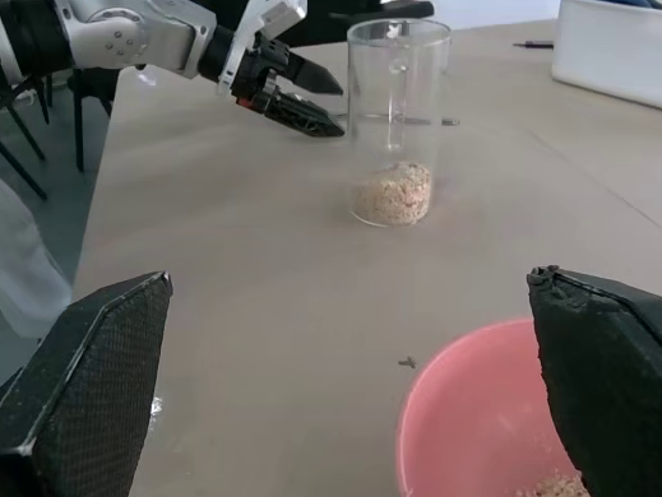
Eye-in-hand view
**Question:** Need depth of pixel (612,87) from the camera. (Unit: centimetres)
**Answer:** 51.7cm.

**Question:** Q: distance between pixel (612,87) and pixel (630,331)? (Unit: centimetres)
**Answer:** 53.6cm.

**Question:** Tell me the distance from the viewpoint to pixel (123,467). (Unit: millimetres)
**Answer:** 72mm.

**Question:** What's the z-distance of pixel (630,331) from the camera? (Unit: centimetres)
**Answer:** 7.1cm.

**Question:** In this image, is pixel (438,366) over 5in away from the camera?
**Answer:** Yes.

